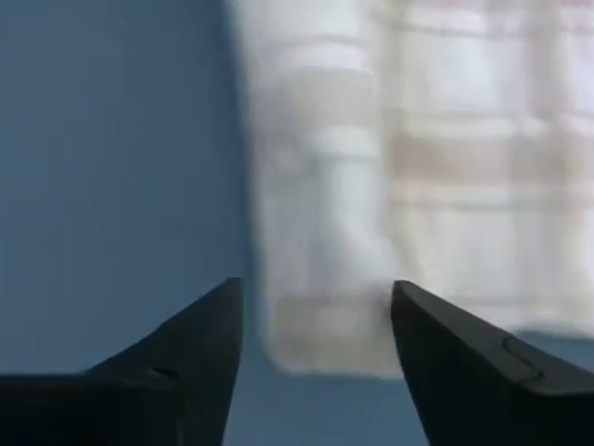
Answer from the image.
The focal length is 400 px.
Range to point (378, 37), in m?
0.165 m
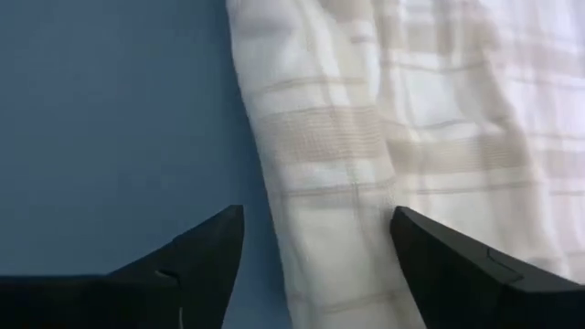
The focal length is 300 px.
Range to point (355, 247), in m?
0.109 m
